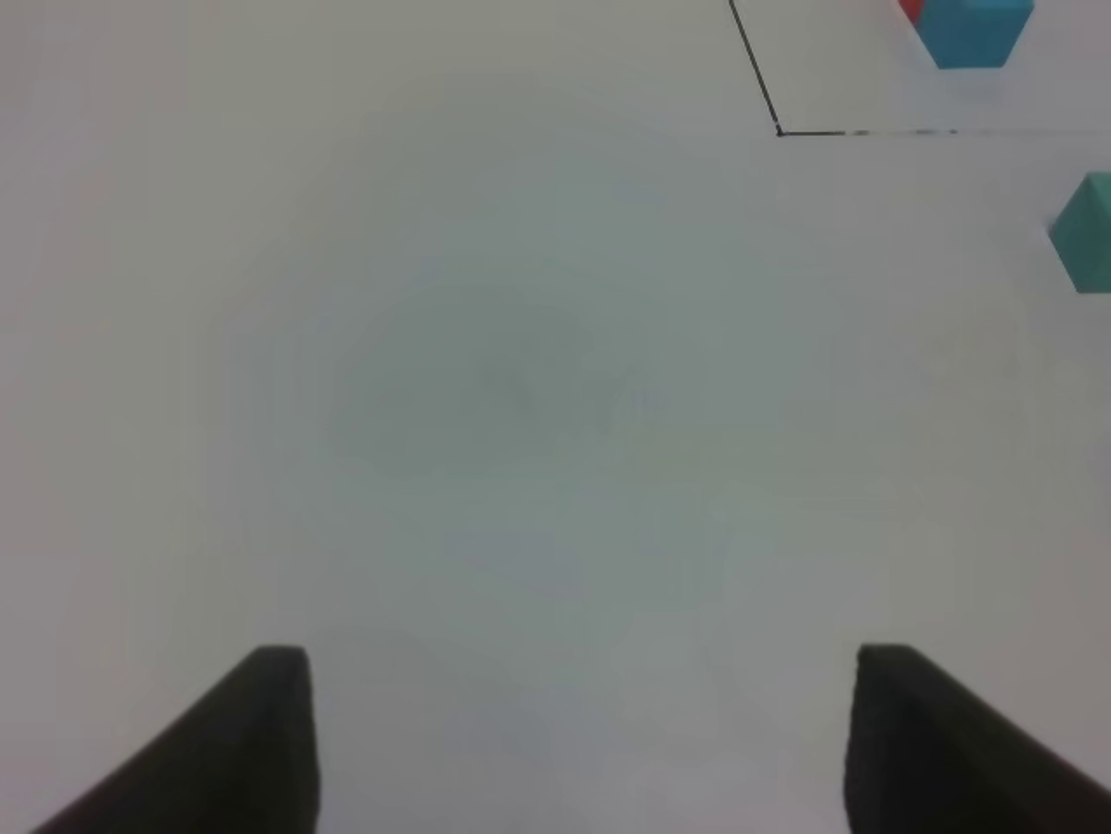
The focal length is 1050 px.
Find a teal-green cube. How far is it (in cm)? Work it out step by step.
Pixel: (1082, 230)
Endpoints: (1080, 186), (1080, 291)
Size in the image = 291 - 186 = 105 px
True size ≈ 4.8 cm
Depth = focal length × true size / size in the image = 1050 × 4.8 / 105 = 48.0 cm
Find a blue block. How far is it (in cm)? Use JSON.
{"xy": [966, 33], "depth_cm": 57.0}
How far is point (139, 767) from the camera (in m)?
0.09
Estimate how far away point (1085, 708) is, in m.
0.38
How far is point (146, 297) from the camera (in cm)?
44.0
